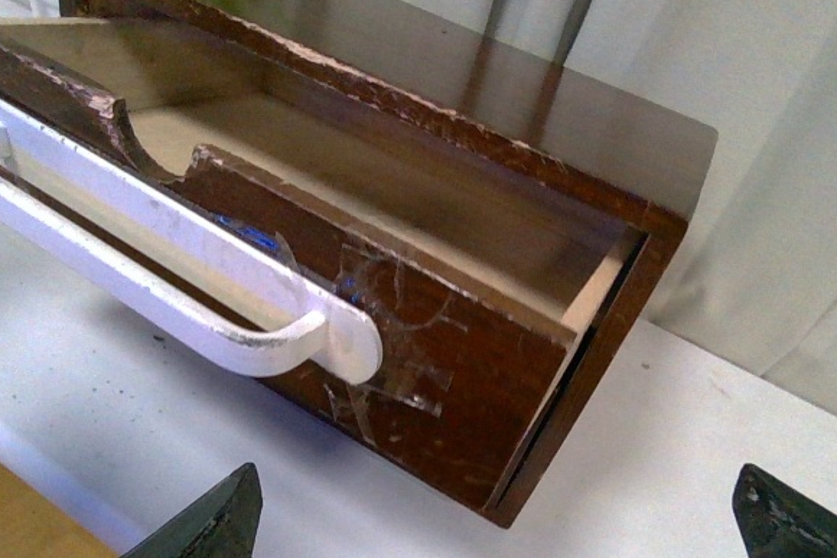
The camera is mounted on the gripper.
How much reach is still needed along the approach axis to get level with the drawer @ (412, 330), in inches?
3.3in forward.
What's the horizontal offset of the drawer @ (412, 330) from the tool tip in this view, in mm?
That's 17mm left.
